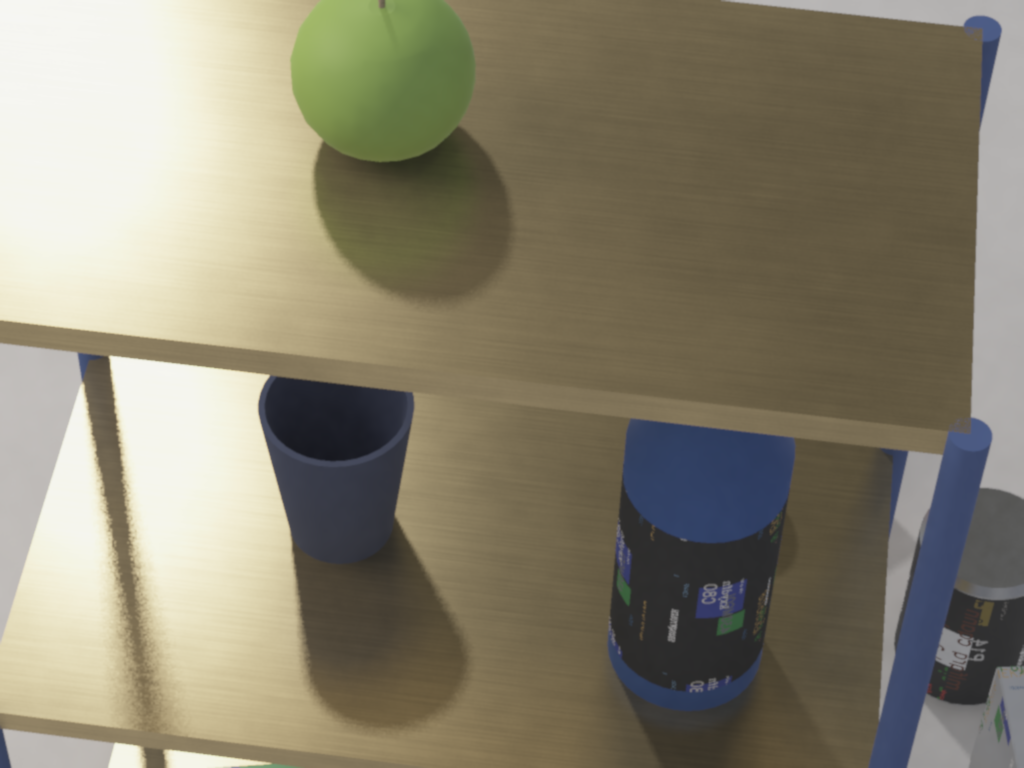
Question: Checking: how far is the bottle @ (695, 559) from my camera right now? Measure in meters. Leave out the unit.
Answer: 1.055

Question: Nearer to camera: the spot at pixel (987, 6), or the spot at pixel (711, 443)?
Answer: spot at pixel (711, 443)

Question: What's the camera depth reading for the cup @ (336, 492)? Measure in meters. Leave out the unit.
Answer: 1.132

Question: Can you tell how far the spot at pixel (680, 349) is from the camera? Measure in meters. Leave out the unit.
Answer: 0.927

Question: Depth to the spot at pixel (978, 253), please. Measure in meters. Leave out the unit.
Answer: 1.687

